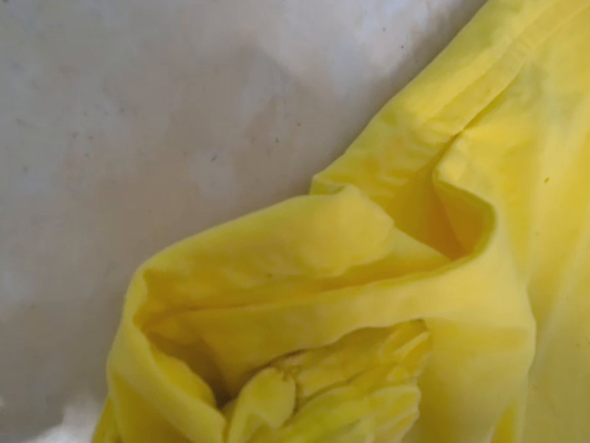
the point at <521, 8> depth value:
6.6 in.
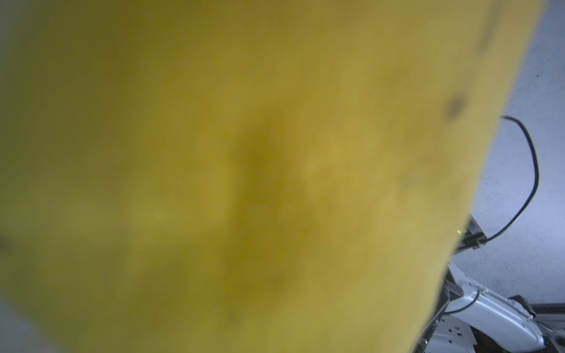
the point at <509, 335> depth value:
11.0 in.
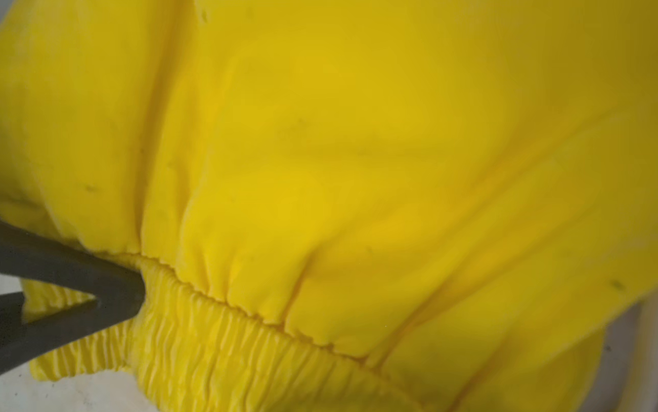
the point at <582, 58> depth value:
3.5 in.
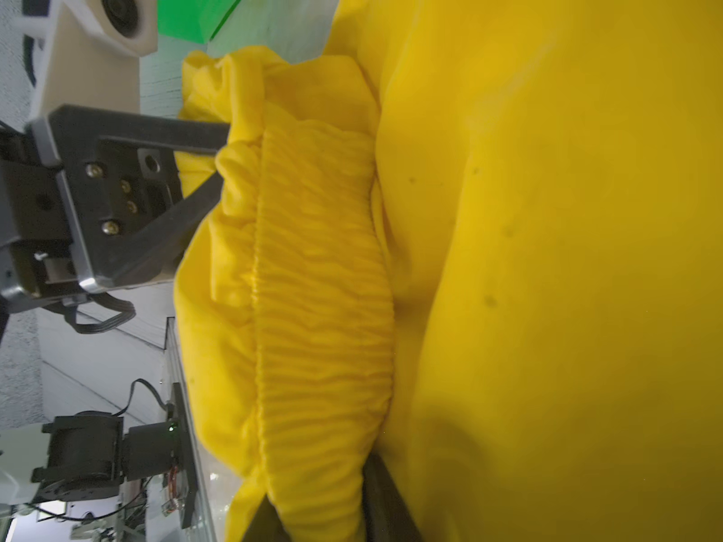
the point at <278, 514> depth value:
2.5 in.
